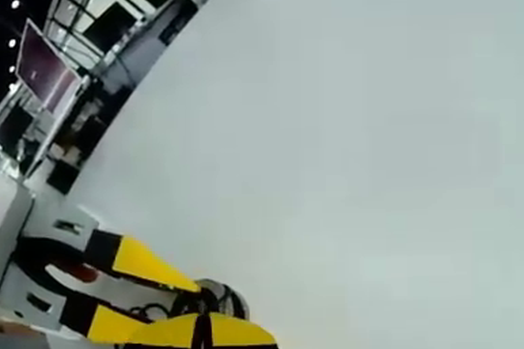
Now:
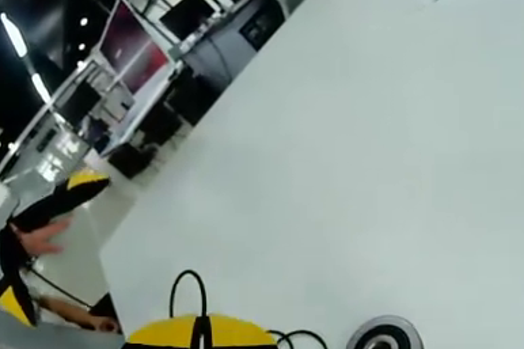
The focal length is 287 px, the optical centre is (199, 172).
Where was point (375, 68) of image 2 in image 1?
[242, 56]
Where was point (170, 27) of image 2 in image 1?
[94, 41]
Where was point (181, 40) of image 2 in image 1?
[105, 51]
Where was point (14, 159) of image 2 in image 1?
out of view
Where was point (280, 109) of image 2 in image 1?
[163, 109]
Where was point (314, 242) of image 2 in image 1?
[167, 223]
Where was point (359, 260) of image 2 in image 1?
[198, 234]
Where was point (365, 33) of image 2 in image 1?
[244, 24]
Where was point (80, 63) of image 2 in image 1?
[12, 86]
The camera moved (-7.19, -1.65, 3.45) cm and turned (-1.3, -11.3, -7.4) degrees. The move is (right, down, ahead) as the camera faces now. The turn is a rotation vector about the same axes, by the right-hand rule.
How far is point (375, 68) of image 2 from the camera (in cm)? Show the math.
Same point in image 1: (242, 56)
Lens distortion: too large to triangulate
Depth: about 27.6 cm
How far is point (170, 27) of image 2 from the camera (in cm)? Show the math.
Same point in image 1: (94, 41)
Lens distortion: too large to triangulate
Depth: about 238.2 cm
